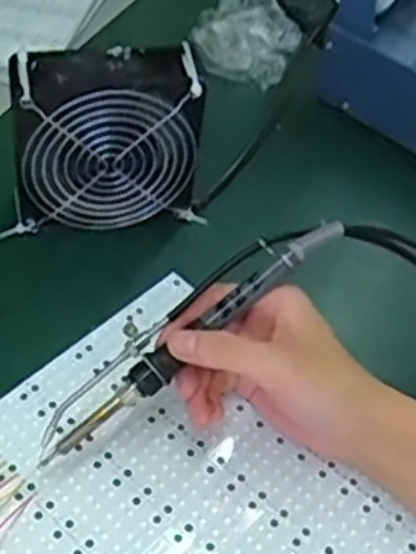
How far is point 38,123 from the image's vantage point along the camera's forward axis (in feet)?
1.731

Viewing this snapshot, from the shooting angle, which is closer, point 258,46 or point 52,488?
point 52,488

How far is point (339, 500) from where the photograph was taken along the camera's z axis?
490 mm

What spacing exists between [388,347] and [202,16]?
0.337 meters

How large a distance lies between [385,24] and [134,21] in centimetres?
22.7

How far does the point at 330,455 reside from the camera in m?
0.498

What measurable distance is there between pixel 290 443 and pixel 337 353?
7.0cm

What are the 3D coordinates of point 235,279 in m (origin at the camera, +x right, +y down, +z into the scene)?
(0.016, 0.002, 0.507)

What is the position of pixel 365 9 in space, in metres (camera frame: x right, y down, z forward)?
(0.116, -0.197, 0.670)

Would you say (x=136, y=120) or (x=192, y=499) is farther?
(x=136, y=120)

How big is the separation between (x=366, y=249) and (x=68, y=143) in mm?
197

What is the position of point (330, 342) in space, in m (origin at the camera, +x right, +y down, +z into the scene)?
(0.068, 0.037, 0.482)

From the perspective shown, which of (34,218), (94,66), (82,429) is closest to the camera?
(82,429)

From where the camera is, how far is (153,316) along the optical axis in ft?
1.865

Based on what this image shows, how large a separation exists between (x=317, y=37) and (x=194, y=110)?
19.7 cm

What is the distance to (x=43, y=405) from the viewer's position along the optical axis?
50.3 cm

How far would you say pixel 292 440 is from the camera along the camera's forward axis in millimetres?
512

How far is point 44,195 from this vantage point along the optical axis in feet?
1.871

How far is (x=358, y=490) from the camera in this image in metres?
0.496

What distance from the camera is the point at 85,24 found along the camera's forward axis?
757mm

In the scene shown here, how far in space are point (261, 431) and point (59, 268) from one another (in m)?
0.188

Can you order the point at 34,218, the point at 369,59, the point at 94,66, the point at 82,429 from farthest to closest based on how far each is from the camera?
the point at 369,59 > the point at 34,218 > the point at 94,66 > the point at 82,429

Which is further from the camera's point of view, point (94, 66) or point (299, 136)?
point (299, 136)
